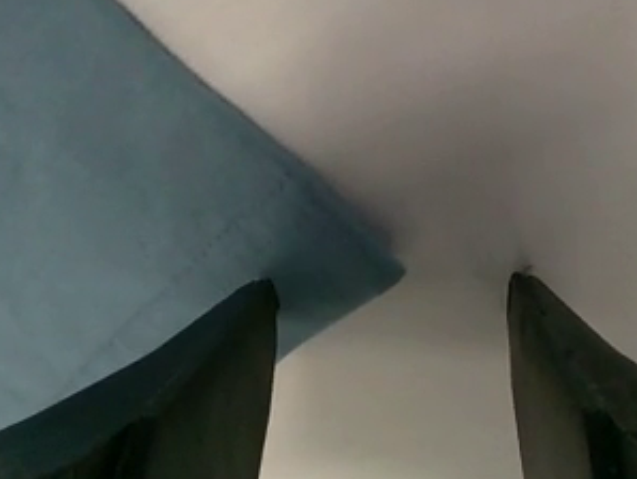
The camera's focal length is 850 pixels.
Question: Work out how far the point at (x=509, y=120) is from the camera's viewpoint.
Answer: 12.6 centimeters

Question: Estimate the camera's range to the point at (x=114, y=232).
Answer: 15.6 centimeters

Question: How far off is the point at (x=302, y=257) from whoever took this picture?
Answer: 15.1 centimeters

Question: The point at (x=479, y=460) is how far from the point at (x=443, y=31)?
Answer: 9.1 centimeters

